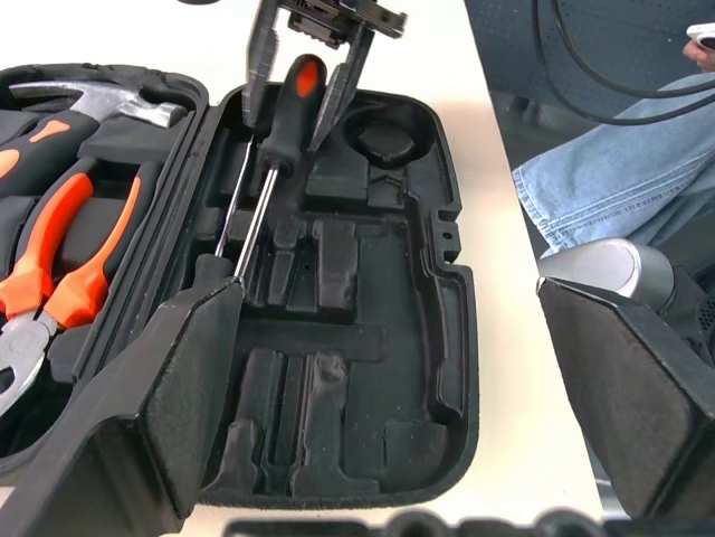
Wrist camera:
<question>At what distance from the camera does the case seen at <447, 281> appear, in centimetres? Round it. Answer in JSON.</question>
<answer>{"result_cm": 21}</answer>
<question>Camera distance of pixel <371, 36>, in centimetres? Round it. Answer in JSON.</question>
<answer>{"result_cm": 24}</answer>
<question>how far between the case seen at <447, 281> and pixel <285, 235>
Give it in centimetres. Round it. Answer in JSON.</question>
<answer>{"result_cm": 8}</answer>
<question>What depth does the camera see the screwdriver seen at <294, 106> at, in centimetres? Round it. Answer in JSON.</question>
<answer>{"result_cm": 24}</answer>
<question>What's the depth of pixel <179, 87> in this frame, in centimetres? Round it. Answer in JSON.</question>
<answer>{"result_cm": 27}</answer>
<question>quick q: pixel <239, 206> under 10 centimetres from the cam? Answer in JSON.</question>
<answer>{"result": false}</answer>
